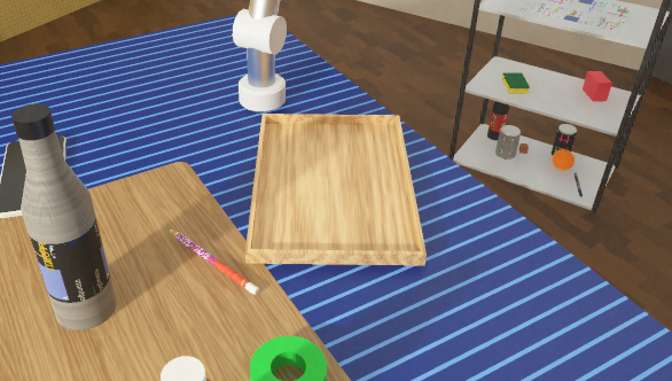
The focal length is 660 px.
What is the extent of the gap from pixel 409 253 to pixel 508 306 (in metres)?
0.114

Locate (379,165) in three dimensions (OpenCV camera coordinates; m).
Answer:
(0.056, -0.033, 0.869)

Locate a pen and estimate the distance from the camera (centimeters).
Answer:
(216, 263), 70.9 centimeters

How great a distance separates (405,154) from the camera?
2.848ft

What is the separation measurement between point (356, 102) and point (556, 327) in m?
0.470

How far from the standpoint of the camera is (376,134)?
92.8 centimetres

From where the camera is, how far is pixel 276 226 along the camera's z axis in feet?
2.514

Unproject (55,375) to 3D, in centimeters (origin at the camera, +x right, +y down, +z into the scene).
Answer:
(-25.8, 17.0, 59.7)

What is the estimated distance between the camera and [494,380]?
0.615 meters

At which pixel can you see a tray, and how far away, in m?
(333,193), 0.819 m

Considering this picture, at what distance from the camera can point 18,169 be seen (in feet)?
2.718

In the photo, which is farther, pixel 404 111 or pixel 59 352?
pixel 404 111

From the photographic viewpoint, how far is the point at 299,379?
0.583m

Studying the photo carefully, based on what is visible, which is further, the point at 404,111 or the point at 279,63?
the point at 404,111

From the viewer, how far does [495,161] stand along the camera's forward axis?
2474 millimetres

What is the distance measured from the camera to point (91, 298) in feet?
2.037

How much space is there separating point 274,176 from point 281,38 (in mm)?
217

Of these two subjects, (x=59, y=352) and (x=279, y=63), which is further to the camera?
(x=279, y=63)

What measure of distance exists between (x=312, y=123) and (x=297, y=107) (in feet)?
0.188
